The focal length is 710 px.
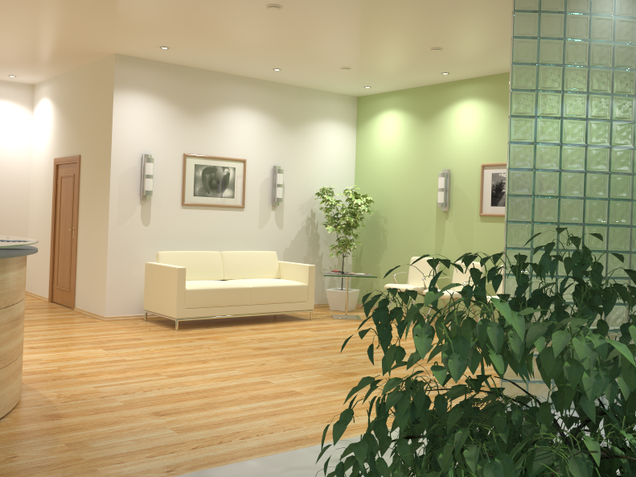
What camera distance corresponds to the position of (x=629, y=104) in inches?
215

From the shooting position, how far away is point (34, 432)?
14.5 feet

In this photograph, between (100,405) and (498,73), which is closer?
(100,405)

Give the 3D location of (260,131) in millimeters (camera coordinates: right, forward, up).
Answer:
(-827, 10265, 1549)

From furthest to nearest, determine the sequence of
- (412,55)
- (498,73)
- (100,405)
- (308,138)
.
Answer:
(308,138) → (498,73) → (412,55) → (100,405)

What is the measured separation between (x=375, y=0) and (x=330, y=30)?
1.13 m

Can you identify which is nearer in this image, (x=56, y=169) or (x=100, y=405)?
(x=100, y=405)

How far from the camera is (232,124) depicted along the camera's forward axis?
9956 mm

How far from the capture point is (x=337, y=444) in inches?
174

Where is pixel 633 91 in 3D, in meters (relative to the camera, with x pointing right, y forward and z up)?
(2.42, 5.46, 1.13)

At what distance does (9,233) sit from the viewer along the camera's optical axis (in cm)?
1119

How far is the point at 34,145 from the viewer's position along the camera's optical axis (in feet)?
36.9

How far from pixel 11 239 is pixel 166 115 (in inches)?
171

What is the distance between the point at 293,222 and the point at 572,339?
1025 cm

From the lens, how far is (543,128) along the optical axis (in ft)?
17.7

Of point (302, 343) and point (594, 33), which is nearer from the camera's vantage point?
point (594, 33)

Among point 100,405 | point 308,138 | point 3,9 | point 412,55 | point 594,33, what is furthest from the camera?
point 308,138

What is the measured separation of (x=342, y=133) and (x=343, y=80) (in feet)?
4.20

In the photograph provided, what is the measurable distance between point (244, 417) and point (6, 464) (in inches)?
62.6

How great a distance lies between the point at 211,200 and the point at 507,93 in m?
4.19

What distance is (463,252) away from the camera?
9.73 m

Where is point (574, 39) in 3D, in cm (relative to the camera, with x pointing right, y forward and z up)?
(194, 537, 151)

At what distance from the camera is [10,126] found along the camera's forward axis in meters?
11.1
